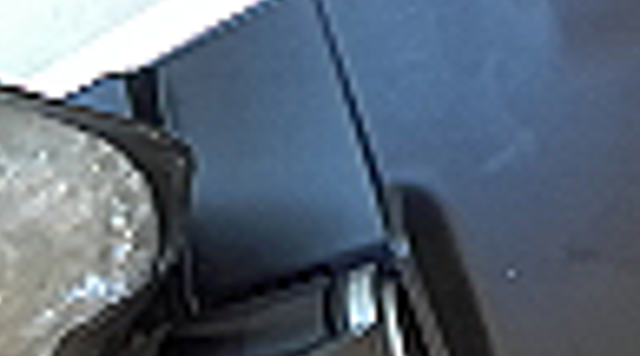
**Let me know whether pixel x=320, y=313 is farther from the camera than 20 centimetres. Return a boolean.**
true

